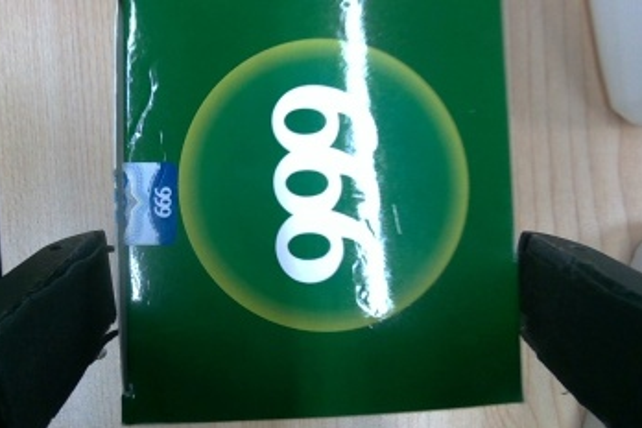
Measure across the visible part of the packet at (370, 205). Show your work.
Actual size ≈ 7.6 cm
Edges: (121, 212), (510, 202)
Size in the image = √((510 − 121)² + (212 − 202)²) = 389 px
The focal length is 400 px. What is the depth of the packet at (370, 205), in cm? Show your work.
Depth = focal length × actual size / size in the image = 400 × 7.6 / 389 = 7.8 cm
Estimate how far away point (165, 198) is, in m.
0.078
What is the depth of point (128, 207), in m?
0.077
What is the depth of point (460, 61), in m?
0.070
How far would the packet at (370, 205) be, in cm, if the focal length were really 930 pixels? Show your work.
Depth = focal length × actual size / size in the image = 930 × 7.6 / 389 = 18.2 cm
